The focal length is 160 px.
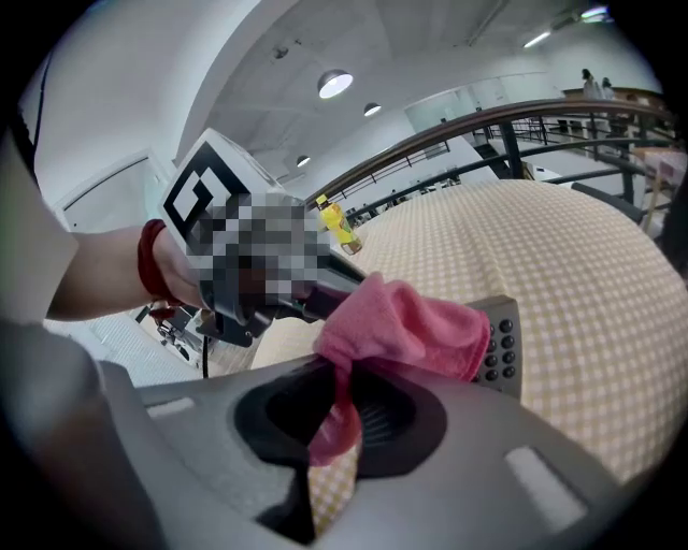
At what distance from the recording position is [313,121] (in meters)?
4.60

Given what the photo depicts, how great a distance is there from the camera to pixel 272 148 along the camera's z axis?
4.78 m

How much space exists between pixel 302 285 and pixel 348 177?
0.93 meters

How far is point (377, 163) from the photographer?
0.76 meters

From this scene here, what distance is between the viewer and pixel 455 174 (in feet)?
2.31

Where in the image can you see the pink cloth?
(406, 322)

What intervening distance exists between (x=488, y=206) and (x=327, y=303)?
1.615 feet

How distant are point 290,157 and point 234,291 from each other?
23.095 ft

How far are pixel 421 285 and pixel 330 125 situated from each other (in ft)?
24.50

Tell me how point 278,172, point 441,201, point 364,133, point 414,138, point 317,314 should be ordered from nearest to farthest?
1. point 317,314
2. point 441,201
3. point 414,138
4. point 278,172
5. point 364,133

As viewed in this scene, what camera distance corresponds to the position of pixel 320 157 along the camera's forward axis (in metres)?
6.60

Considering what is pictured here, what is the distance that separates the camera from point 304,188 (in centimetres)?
773.5

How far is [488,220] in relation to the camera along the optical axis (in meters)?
0.30

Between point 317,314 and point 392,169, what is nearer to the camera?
point 317,314

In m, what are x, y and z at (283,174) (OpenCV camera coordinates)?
(-2.057, -3.161, 4.665)

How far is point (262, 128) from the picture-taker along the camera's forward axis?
12.015 ft

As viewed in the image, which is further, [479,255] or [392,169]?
[392,169]

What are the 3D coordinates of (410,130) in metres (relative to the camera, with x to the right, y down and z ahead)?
(2.653, -5.832, 5.215)
